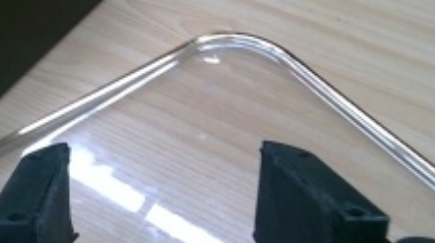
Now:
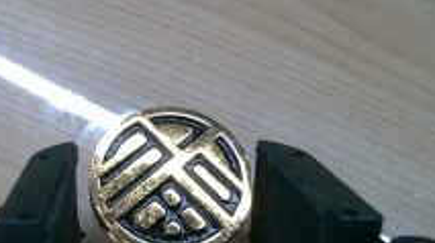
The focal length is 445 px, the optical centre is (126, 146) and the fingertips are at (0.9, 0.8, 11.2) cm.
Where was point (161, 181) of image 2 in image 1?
out of view
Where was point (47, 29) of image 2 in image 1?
[147, 183]
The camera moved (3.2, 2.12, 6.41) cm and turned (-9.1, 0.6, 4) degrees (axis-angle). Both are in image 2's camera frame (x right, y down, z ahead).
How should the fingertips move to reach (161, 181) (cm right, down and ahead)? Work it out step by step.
Match in image 1: out of view, so can't triangulate
Estimated depth ≈ 8.9 cm
Right of the camera = (x − centre x) × depth ÷ focal length = (161 − 126) × 8.9 ÷ 445 = 0.7 cm
Down from the camera = (y − centre y) × depth ÷ focal length = (181 − 146) × 8.9 ÷ 445 = 0.7 cm
Offset = (right, down, depth) − fingertips = (0.7, 0.7, 8.9) − (0.9, 0.8, 11.2) = (-0.2, -0.1, -2.3) cm
Between the fingers? yes
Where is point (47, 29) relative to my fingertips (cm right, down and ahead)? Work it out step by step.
Match in image 1: (147, 183)
Lens distortion: small
Corrected for the turn = (147, 183) rotated by (9.1, -0.6, -4) degrees = (142, 111)
Disparity in x = 142 − 47 = 95 px
Pixels from centre = 142 − 126 = 16 px
Depth = (focal length × move right − pixels from centre × move ahead) ÷ disparity = (445 × 3.2 − 16 × 6.41) ÷ 95 = (1424 − 102.56) ÷ 95 = 1321.44 ÷ 95 = 13.9 cm
Right of the camera = (x − centre x) × depth ÷ focal length = (47 − 126) × 13.9 ÷ 445 = -2.5 cm
Down from the camera = (y − centre y) × depth ÷ focal length = (29 − 146) × 13.9 ÷ 445 = -3.7 cm
Offset = (right, down, depth) − fingertips = (-2.5, -3.7, 13.9) − (0.9, 0.8, 11.2) = (-3.4, -4.5, 2.7) cm
Between the fingers? no
